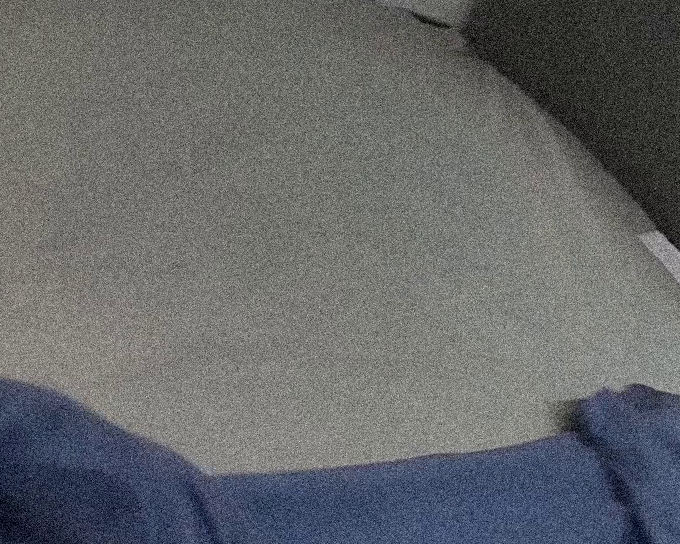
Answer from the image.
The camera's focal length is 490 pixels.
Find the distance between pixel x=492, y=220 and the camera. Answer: about 522 millimetres
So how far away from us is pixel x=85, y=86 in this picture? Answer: about 392 millimetres
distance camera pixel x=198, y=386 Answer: about 232 millimetres
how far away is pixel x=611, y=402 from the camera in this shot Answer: about 350 millimetres
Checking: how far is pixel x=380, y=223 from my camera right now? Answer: about 413 millimetres
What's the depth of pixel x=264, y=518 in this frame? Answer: about 187 millimetres
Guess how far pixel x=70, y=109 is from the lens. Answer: about 356 millimetres
